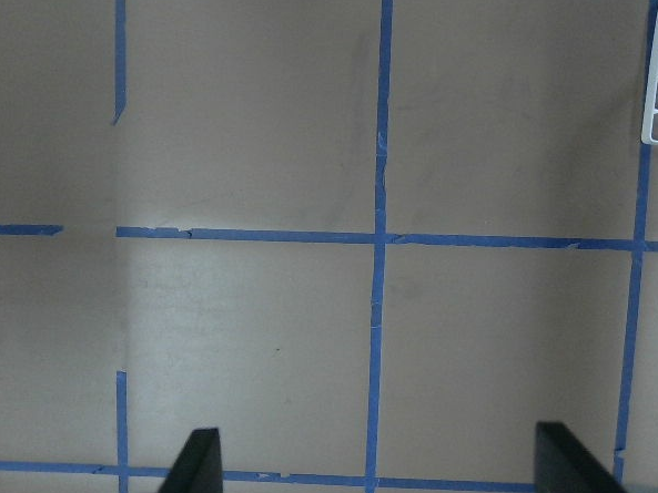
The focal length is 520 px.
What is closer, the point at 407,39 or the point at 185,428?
the point at 407,39

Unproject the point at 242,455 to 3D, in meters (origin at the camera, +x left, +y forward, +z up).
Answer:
(0.085, 0.507, -0.206)

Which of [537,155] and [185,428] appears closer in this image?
[537,155]

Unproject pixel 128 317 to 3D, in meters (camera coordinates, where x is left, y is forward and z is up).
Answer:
(0.194, 0.500, -0.069)

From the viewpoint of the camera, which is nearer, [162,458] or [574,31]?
[574,31]

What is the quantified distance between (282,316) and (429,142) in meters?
0.214

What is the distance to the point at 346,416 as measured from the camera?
499 mm

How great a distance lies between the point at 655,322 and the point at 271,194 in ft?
1.246

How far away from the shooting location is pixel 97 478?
1.691 feet

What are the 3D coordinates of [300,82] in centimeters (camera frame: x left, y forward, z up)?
(2.6, 47.4, 15.0)

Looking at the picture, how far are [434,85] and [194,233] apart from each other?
0.261 metres

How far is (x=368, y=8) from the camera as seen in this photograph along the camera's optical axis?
466 mm

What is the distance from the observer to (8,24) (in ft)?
1.580

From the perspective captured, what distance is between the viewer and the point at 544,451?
13.6 cm

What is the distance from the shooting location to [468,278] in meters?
0.482

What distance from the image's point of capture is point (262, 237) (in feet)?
1.601

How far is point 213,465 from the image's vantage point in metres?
0.138

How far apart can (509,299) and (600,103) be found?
19.6 centimetres

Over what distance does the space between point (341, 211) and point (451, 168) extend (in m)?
0.108

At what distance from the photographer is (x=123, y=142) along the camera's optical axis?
48.6cm

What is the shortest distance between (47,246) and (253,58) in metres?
0.266
